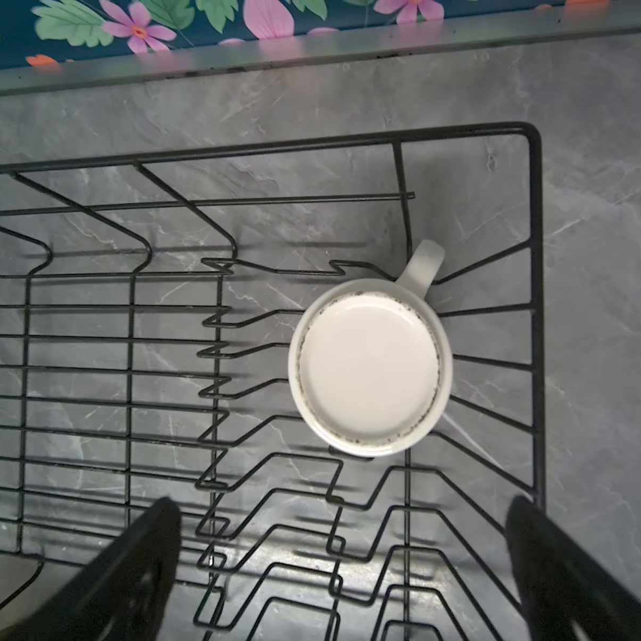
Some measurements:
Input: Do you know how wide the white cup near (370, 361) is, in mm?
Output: 77 millimeters
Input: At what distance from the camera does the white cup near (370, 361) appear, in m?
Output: 0.172 meters
